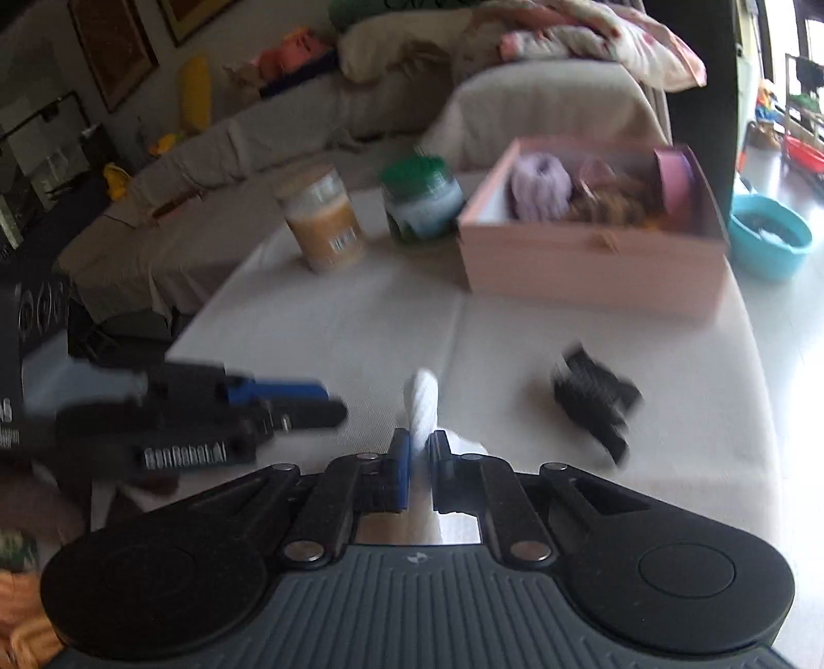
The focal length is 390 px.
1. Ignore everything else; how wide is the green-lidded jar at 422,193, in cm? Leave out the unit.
7.6
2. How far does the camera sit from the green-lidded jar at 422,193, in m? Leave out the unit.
0.336
